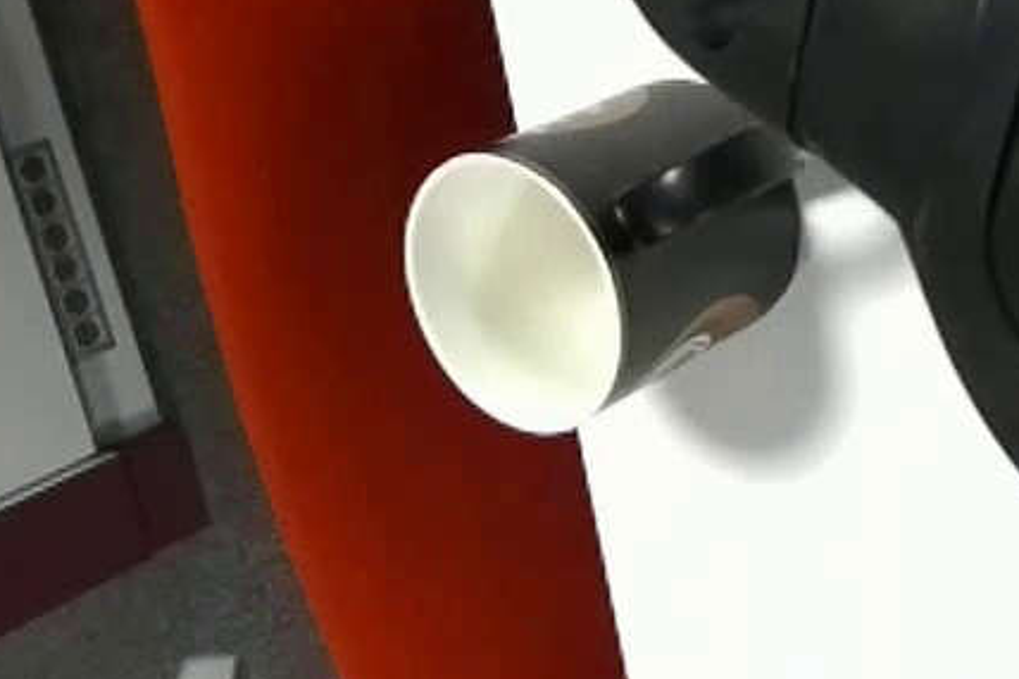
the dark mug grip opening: 8.1 cm.
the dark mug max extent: 12.5 cm.
